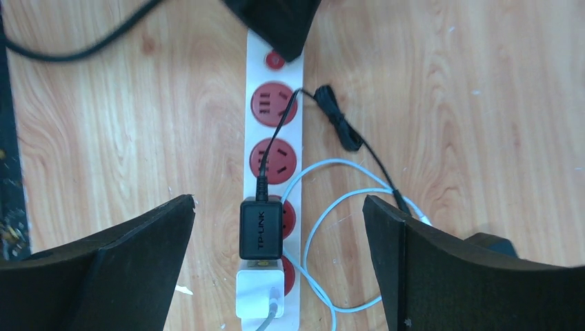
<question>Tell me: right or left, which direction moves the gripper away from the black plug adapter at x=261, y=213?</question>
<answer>Right.</answer>
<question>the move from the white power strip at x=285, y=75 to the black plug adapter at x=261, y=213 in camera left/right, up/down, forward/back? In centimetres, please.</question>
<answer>Left by 1 cm, then down by 10 cm, then back by 5 cm.</answer>
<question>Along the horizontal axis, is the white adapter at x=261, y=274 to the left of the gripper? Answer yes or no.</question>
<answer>Yes.</answer>
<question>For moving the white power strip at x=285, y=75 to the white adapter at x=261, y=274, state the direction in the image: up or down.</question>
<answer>Down.</answer>
